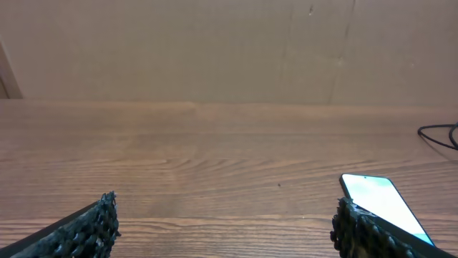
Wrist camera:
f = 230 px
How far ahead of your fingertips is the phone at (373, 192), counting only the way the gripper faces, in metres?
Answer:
About 0.188 metres, forward only.
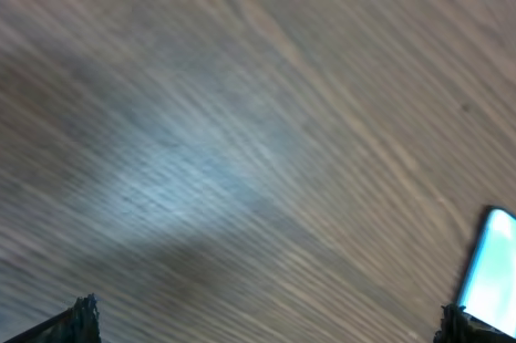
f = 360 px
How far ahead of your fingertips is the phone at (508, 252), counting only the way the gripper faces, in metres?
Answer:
About 0.142 metres, forward only.
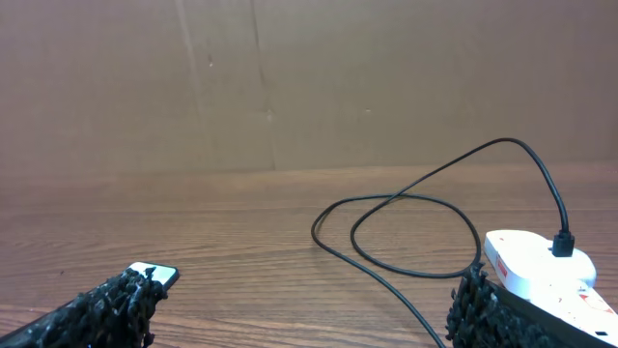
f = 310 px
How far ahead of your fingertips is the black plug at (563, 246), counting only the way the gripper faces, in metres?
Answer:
About 0.151 metres, forward only.
